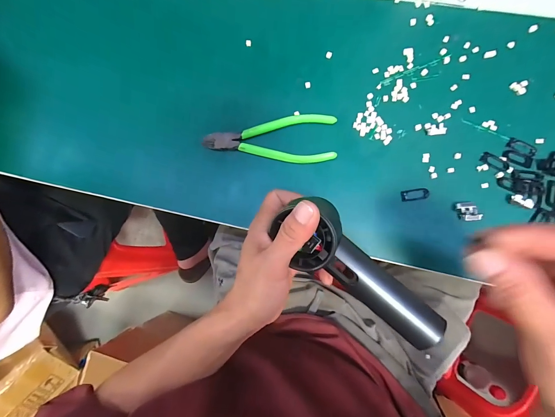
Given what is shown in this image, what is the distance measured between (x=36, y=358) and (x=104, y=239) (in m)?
0.517

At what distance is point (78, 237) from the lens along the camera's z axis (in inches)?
21.48

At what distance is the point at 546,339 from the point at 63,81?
608mm

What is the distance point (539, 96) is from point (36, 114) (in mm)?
640

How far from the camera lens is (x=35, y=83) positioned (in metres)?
0.404

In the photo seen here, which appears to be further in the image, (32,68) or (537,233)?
(32,68)

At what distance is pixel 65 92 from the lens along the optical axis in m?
0.426

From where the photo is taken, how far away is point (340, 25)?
0.327m

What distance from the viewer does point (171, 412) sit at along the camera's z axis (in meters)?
0.230

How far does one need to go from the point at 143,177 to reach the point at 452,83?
0.527m

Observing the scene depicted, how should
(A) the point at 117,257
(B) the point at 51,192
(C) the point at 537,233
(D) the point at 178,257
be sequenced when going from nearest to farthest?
(C) the point at 537,233 → (B) the point at 51,192 → (A) the point at 117,257 → (D) the point at 178,257

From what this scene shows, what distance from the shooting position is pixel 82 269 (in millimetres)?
570

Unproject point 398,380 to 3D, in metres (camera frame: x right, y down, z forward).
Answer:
(0.172, 0.243, 0.395)

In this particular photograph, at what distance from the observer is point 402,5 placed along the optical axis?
1.061 feet

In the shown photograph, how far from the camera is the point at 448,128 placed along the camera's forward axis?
0.994 feet

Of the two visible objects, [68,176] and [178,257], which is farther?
[178,257]

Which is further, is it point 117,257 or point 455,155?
point 117,257

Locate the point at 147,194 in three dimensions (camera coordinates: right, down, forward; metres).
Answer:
(-0.265, -0.029, 0.569)

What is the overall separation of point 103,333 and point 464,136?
1.264 m

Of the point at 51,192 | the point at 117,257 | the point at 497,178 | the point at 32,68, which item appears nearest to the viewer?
the point at 497,178

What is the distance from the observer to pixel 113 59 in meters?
0.467

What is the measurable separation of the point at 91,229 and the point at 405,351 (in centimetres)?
60.8

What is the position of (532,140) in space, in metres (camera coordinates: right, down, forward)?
(0.270, -0.072, 0.294)
